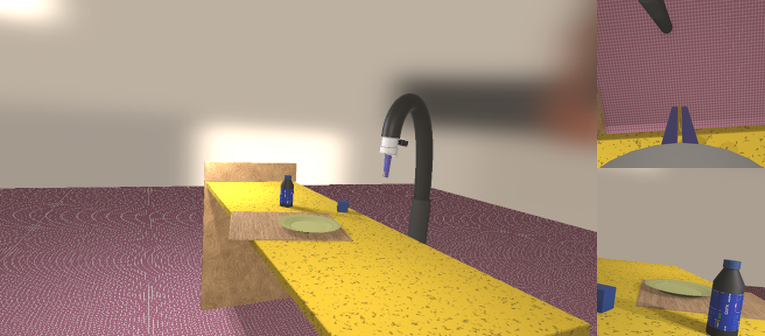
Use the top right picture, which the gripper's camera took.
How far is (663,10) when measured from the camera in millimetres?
571

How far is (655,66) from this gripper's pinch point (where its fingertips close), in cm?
90.8

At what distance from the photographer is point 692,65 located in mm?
1003

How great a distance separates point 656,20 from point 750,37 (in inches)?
27.89

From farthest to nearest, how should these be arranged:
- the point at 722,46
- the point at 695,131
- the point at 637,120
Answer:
the point at 637,120 → the point at 722,46 → the point at 695,131

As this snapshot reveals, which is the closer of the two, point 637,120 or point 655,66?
point 655,66

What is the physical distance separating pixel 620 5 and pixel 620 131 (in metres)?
1.00

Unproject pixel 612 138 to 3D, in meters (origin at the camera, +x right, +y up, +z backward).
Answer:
(-0.166, -0.133, -0.315)

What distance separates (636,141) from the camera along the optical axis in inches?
12.29

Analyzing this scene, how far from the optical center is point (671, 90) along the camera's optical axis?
1.04m

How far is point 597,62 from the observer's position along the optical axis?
3.332 feet

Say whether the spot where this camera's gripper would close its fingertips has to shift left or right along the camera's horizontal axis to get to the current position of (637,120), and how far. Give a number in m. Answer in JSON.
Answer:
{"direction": "left", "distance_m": 0.366}

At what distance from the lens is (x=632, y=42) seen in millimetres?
982

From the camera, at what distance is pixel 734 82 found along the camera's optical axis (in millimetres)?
1021

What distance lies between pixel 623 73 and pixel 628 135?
80.5 centimetres

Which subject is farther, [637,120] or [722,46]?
[637,120]

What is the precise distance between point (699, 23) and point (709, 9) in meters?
0.12

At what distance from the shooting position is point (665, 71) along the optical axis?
1.02 meters

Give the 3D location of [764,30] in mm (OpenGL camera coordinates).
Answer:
(609, 388, -946)

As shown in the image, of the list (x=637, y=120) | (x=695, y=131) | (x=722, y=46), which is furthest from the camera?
(x=637, y=120)

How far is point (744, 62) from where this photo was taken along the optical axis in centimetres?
99.1

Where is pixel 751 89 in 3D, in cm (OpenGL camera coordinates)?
(55.7, -4.2, -102.7)

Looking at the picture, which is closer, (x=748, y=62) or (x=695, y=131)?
(x=695, y=131)

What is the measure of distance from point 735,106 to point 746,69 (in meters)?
0.31

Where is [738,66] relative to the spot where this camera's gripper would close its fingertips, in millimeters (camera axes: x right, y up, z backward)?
(443, 166, -856)

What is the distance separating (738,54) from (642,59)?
2.400ft

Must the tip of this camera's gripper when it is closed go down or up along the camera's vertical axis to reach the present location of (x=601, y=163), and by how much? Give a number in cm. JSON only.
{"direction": "down", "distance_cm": 16.7}
